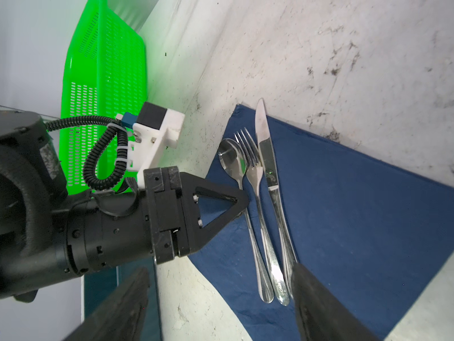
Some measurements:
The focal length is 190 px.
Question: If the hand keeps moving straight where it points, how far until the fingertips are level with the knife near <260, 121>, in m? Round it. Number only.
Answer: 0.15

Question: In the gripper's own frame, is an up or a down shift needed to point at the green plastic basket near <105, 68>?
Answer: up

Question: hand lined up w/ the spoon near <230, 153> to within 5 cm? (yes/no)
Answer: Yes

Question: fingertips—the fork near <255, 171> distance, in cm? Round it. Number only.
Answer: 13

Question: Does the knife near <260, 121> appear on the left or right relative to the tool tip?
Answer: right

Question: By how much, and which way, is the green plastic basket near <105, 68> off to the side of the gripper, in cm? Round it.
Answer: left by 17

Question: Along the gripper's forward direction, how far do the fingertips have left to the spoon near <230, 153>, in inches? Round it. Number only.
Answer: 6

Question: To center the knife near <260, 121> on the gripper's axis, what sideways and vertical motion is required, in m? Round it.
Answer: right by 0.05 and up by 0.03

